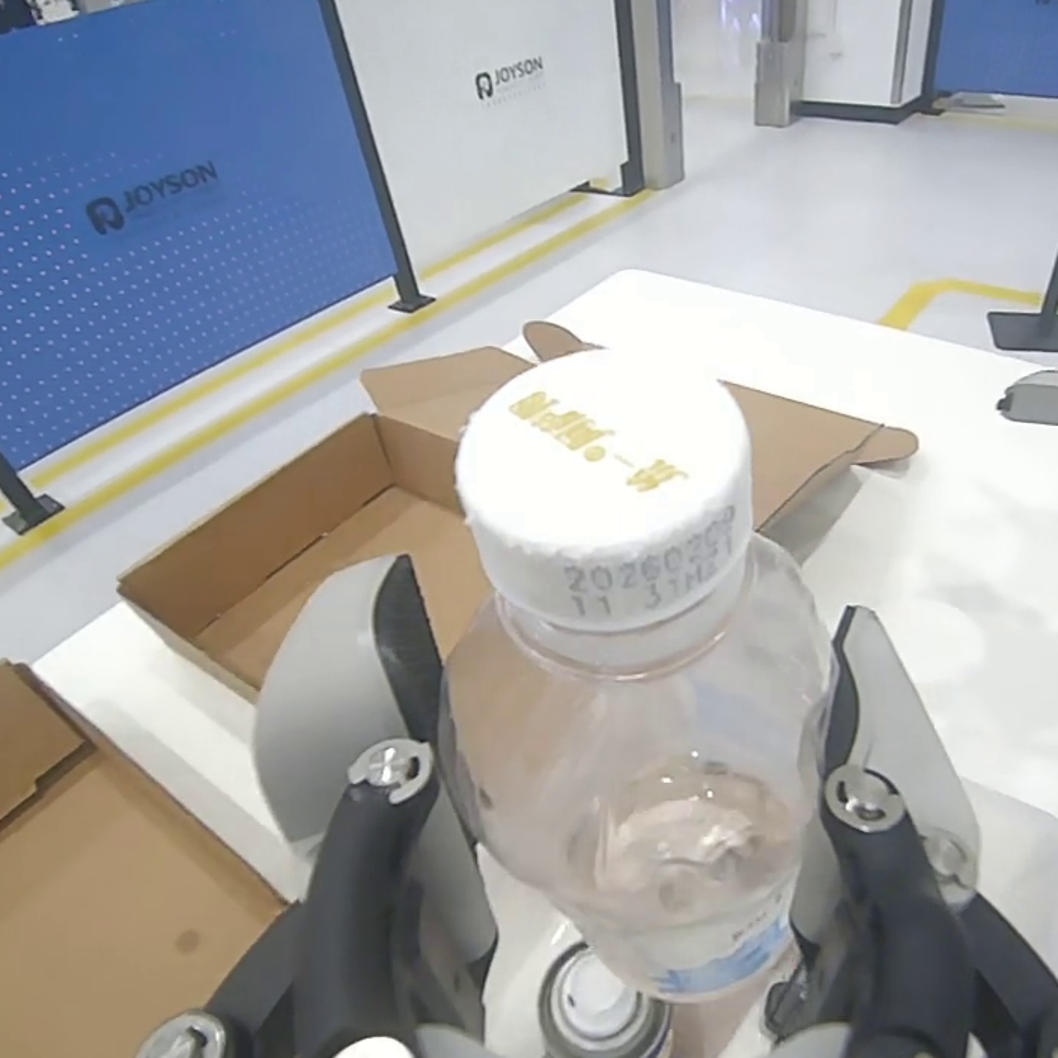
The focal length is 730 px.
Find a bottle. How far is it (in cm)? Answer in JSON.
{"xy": [635, 691], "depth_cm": 10.0}
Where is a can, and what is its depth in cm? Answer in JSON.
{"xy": [608, 1033], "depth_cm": 22.2}
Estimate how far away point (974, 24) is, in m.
3.547
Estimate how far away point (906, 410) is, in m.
0.618
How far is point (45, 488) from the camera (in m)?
2.046
